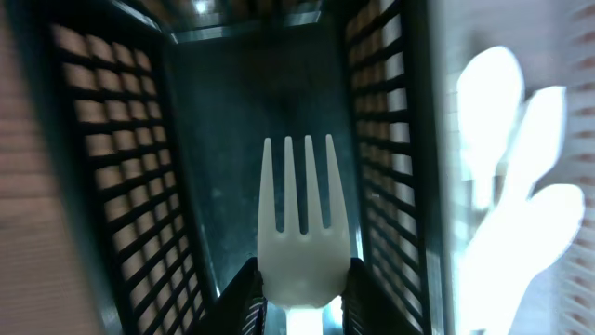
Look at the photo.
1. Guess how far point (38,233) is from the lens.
Roughly 0.189 m.
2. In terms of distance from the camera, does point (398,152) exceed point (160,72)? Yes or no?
No.
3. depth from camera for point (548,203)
Roughly 0.203 m.
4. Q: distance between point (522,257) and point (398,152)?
Roughly 0.159 m.
